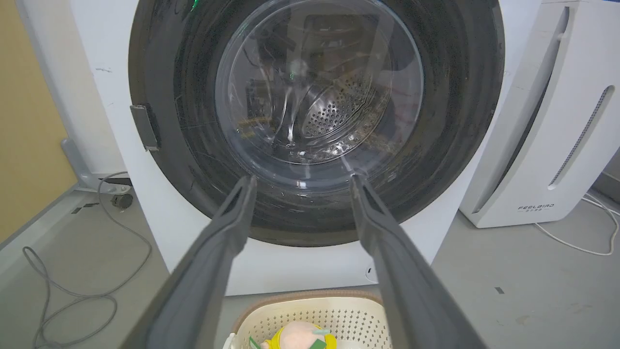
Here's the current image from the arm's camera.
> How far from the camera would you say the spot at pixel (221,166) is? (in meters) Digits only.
0.369
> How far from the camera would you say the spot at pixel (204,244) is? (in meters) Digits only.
0.073
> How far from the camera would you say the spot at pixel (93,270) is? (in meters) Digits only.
0.651
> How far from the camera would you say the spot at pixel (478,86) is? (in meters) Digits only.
0.313
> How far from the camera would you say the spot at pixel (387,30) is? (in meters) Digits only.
0.323
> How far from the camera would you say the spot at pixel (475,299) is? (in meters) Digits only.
0.595
